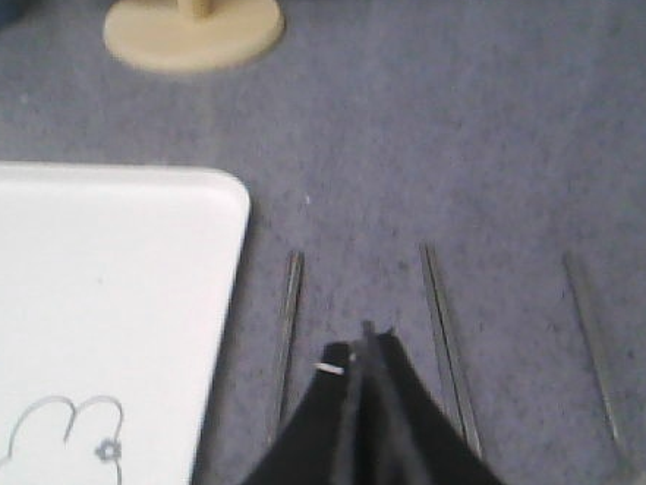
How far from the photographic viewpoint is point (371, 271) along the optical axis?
1.344 feet

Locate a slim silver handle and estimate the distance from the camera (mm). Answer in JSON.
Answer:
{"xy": [290, 326], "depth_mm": 382}

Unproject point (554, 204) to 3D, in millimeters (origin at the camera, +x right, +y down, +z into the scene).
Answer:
(144, -24, 445)

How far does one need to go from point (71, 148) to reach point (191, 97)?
0.095 metres

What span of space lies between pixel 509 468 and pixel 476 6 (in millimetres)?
447

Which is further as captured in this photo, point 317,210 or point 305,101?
point 305,101

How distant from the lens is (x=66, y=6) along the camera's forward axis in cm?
64.1

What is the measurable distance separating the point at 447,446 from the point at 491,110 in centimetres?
46.6

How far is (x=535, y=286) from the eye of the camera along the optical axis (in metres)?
0.399

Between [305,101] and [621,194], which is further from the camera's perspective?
[305,101]

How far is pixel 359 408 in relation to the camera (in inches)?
3.63

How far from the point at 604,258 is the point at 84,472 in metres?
0.293

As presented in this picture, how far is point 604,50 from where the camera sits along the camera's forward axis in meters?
0.577

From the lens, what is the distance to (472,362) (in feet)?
1.197

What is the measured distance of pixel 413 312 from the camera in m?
0.388

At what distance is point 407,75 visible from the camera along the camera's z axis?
0.556m

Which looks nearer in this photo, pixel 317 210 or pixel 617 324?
pixel 617 324

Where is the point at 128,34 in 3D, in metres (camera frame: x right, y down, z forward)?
(-0.158, -0.169, 0.586)

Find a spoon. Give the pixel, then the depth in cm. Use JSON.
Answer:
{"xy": [617, 450], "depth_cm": 33.0}
